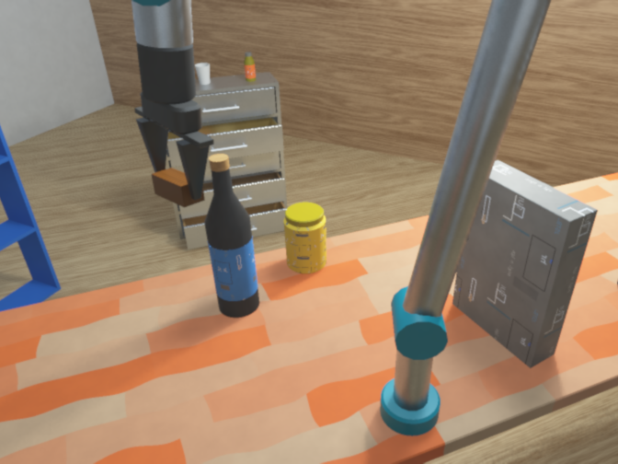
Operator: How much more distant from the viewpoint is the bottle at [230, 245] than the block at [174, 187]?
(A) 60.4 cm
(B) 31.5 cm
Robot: B
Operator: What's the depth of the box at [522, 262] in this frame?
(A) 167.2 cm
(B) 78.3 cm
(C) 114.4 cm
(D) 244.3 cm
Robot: B
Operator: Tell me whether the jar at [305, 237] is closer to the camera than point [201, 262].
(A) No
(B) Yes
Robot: B
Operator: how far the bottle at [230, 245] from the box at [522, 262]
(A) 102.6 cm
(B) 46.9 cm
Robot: B
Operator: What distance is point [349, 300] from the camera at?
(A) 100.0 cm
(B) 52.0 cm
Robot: A
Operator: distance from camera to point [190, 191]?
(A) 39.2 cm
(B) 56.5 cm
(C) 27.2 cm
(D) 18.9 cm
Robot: B
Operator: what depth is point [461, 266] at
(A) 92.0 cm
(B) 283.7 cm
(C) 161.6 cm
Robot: A
